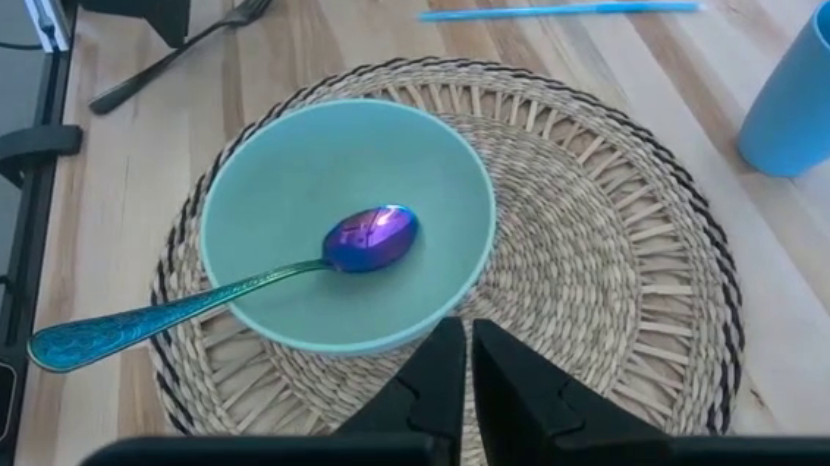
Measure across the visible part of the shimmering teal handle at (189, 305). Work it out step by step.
Real size ≈ 13.8 cm
Opposite edges: (31, 358), (324, 261)
Size in pixels = √((324 - 31)² + (358 - 261)²) = 309 px
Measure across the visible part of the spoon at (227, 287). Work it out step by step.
Real size ≈ 19.0 cm
Opposite edges: (29, 353), (417, 224)
Size in pixels = √((417 - 29)² + (353 - 224)²) = 409 px
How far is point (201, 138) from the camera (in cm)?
37.5
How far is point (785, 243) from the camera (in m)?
0.329
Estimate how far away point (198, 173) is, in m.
0.357
